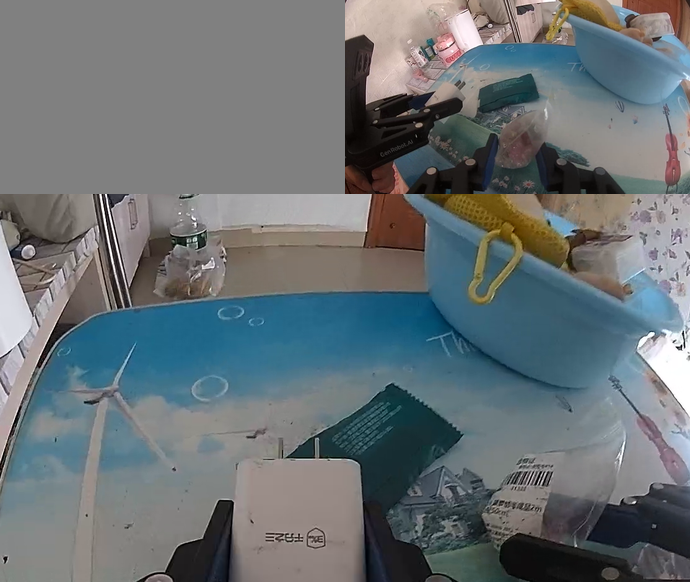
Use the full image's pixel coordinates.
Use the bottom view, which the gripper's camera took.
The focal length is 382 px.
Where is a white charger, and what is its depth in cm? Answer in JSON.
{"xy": [298, 532], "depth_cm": 10.2}
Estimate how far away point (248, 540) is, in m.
0.101
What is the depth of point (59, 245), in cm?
63.7
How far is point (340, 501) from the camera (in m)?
0.109
